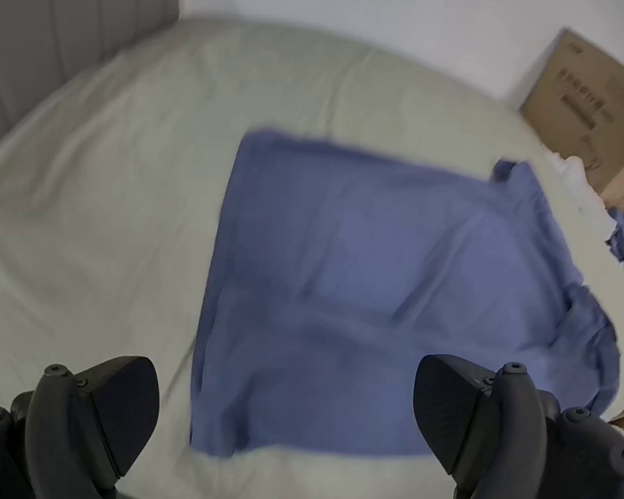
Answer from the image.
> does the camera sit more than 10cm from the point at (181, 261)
Yes.
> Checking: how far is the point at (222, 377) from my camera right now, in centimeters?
18.8cm.
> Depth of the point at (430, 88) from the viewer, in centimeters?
61.7cm.
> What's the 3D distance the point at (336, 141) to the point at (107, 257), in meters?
0.319m.
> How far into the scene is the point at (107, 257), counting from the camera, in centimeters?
20.9cm.
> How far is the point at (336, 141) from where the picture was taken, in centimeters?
36.9cm.
